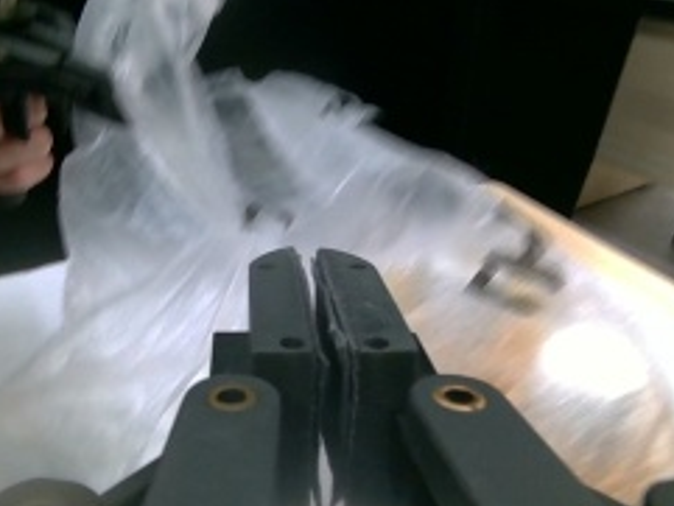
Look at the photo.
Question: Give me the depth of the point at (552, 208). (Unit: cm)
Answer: 147.6 cm.

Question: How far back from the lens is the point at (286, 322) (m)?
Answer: 0.086 m.

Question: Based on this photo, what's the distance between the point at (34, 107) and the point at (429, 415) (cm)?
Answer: 29.2 cm.

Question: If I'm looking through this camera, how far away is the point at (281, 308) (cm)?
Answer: 9.1 cm.

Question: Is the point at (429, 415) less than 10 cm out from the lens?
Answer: Yes.

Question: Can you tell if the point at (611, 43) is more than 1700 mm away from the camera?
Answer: No.

